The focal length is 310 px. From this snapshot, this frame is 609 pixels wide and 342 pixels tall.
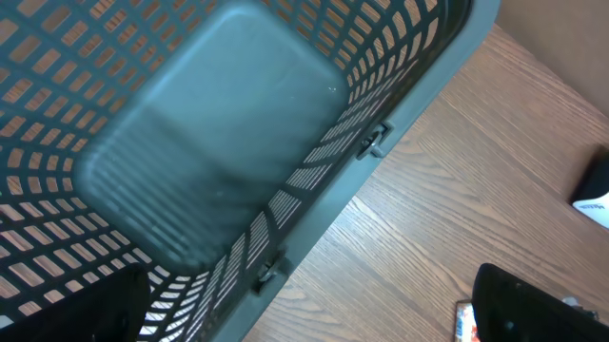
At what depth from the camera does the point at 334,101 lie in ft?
1.49

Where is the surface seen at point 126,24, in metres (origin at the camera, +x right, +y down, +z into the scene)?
(-0.187, -0.154, 0.317)

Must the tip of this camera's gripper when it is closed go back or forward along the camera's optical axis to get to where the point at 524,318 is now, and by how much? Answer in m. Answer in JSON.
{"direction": "back", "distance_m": 0.025}

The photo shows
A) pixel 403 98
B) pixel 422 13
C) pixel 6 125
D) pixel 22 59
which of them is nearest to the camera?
pixel 403 98

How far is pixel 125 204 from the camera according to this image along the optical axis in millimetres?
427

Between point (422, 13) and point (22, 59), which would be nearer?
point (422, 13)

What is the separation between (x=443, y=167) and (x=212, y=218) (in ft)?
1.18

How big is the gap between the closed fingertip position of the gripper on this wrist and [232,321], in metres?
0.09

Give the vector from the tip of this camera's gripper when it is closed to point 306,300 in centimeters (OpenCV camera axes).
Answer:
(0.2, 15.6, 35.9)

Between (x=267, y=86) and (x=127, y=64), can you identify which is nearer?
(x=127, y=64)

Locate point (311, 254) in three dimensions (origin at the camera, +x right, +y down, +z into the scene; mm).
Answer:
(8, 122, 458)

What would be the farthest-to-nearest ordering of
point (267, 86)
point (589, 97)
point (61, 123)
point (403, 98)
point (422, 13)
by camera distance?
point (589, 97) > point (267, 86) > point (61, 123) > point (422, 13) > point (403, 98)

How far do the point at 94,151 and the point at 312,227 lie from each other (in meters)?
0.38

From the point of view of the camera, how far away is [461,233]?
0.48 metres

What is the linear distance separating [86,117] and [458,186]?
52.8 cm

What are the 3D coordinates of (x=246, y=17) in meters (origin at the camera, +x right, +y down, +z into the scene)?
(-0.085, -0.223, 0.444)

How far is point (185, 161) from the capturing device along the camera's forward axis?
43.7cm

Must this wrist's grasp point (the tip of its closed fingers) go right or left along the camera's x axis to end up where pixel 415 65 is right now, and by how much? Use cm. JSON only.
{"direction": "right", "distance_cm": 7.7}

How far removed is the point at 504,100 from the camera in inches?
19.82

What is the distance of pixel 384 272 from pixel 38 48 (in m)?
0.48

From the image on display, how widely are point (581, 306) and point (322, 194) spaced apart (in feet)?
1.85

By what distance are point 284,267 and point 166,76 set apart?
0.37m

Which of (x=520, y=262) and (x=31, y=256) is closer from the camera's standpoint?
(x=31, y=256)

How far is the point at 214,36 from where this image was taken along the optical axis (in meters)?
0.44

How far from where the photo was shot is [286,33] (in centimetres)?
44.9

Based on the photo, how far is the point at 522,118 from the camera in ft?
1.65

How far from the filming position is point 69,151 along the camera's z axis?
38.7cm
